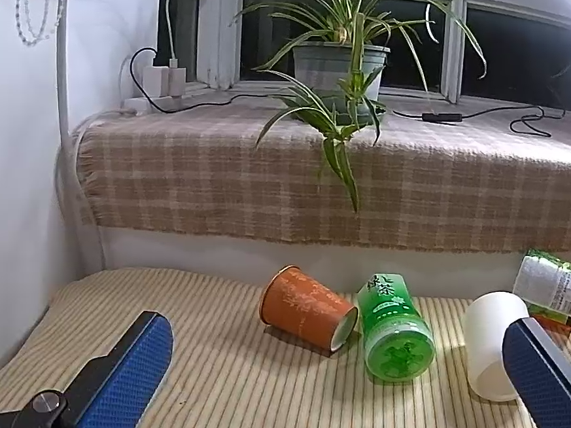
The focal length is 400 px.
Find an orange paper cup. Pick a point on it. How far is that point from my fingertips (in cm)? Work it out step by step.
Where the fingertips would meet: pixel (332, 311), depth ≈ 13.1 cm
Orange paper cup: pixel (297, 303), depth ≈ 39.3 cm
Forward = object depth - fingertip depth = 39.3 - 13.1 = 26.2 cm
Right of the fingertips ≈ -3.5 cm
Down from the fingertips ≈ 6.2 cm
Total distance = √(forward² + right² + down²) = √(26.2² + (-3.5)² + 6.2²) = 27.2 cm
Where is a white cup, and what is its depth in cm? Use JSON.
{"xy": [486, 321], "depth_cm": 35.7}
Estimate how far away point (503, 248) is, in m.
0.501
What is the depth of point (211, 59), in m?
1.083
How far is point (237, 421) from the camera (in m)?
0.301
